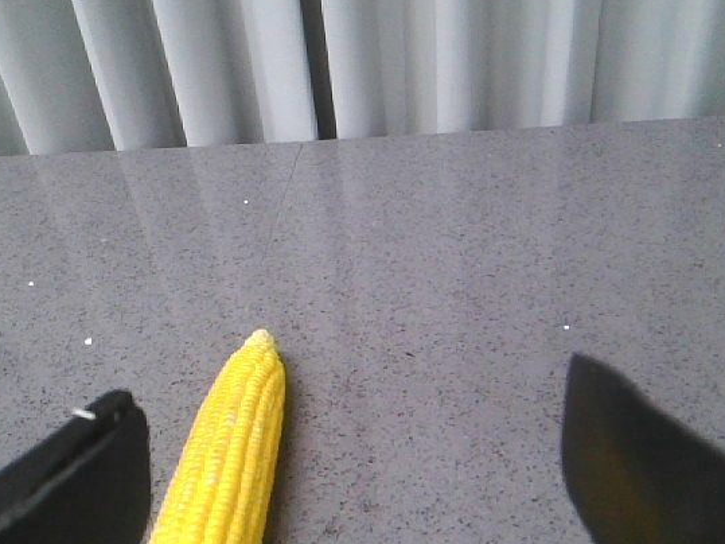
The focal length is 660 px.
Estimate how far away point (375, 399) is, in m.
0.406
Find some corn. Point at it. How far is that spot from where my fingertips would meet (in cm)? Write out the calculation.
Where the fingertips would meet: pixel (363, 432), depth ≈ 11.7 cm
Corn: pixel (209, 529), depth ≈ 28.6 cm
Forward = object depth − fingertip depth = 28.6 − 11.7 = 16.9 cm
Right of the fingertips ≈ -6.2 cm
Down from the fingertips ≈ 8.8 cm
Total distance = √(forward² + right² + down²) = √(16.9² + (-6.2)² + 8.8²) = 20.0 cm
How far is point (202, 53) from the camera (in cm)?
72.6
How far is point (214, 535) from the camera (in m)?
0.284
